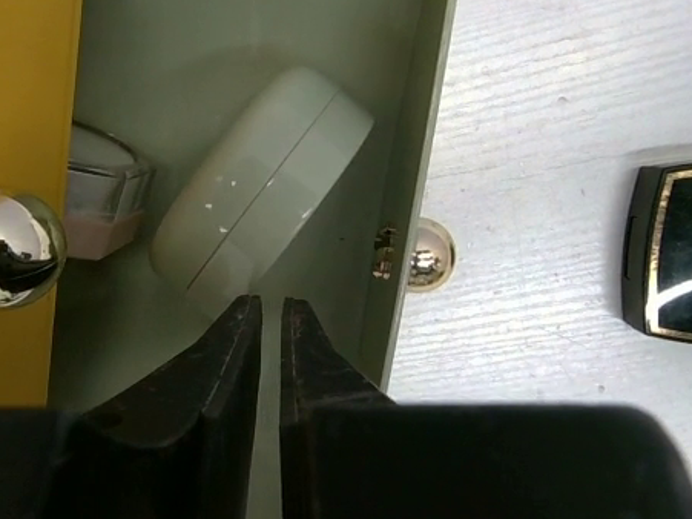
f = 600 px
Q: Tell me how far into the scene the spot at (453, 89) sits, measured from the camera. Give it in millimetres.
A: 231 mm
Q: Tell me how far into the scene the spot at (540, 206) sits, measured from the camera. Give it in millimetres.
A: 239 mm
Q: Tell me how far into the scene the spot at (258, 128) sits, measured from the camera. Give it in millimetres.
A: 155 mm
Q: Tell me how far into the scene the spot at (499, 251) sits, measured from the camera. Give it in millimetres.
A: 242 mm
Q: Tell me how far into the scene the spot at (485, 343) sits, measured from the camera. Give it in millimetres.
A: 250 mm
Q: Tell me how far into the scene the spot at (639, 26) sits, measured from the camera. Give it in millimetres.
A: 227 mm
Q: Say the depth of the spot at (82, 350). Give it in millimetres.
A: 221 mm
